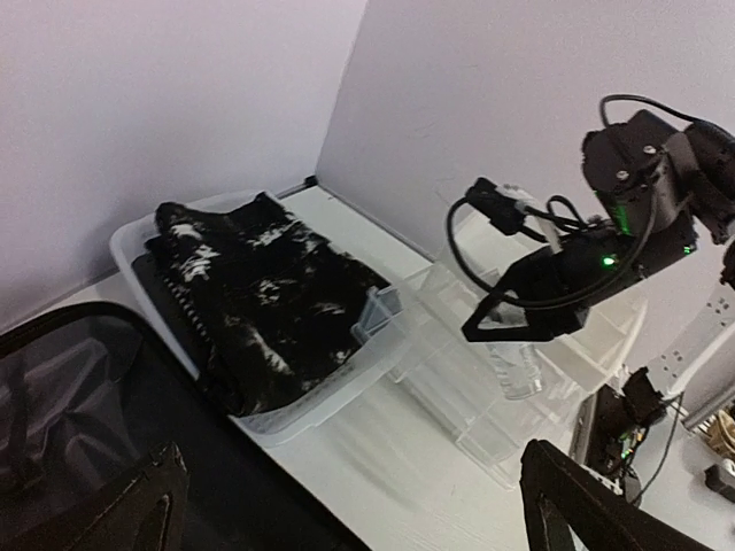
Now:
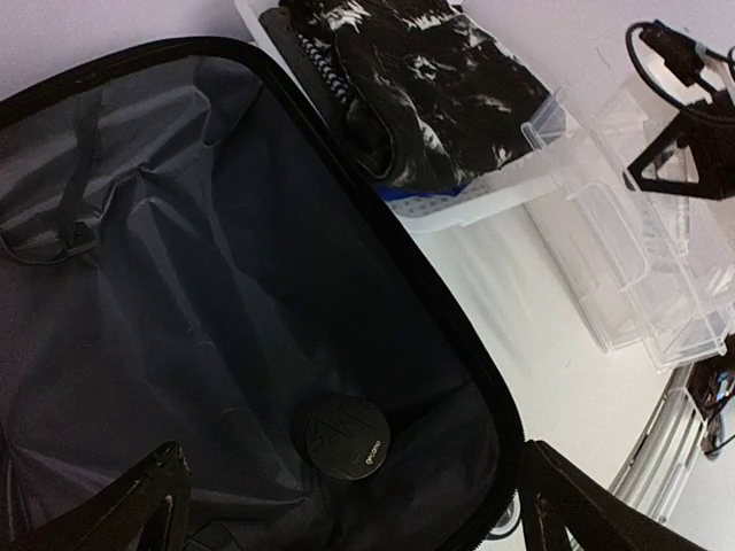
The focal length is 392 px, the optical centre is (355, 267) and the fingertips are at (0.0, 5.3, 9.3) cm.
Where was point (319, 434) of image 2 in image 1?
out of view
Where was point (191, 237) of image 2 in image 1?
[116, 463]
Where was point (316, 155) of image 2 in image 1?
[192, 399]
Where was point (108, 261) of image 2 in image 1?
[56, 488]
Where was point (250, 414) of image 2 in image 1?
out of view
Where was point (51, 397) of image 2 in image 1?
out of view
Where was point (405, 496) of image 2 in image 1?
out of view
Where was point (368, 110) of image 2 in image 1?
[222, 359]
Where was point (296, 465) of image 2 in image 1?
out of view
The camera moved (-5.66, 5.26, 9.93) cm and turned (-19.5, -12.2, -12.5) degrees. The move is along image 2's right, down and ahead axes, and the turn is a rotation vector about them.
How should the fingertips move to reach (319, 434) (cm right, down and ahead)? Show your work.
In image 1: out of view, so can't triangulate
Estimated depth ≈ 25.8 cm
Right of the camera ≈ -2.5 cm
Down from the camera ≈ 11.7 cm
Offset = (right, down, depth) - fingertips = (-2.5, 11.7, 25.8) - (0.0, 5.3, 9.3) = (-2.5, 6.4, 16.5) cm
Between the fingers? no
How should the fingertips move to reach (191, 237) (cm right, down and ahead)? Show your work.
In image 1: (116, 463)
Lens distortion: too large to triangulate
Estimated depth ≈ 30.5 cm
Right of the camera ≈ -13.6 cm
Down from the camera ≈ -2.6 cm
Offset = (right, down, depth) - fingertips = (-13.6, -2.6, 30.5) - (0.0, 5.3, 9.3) = (-13.6, -7.9, 21.2) cm
Between the fingers? no
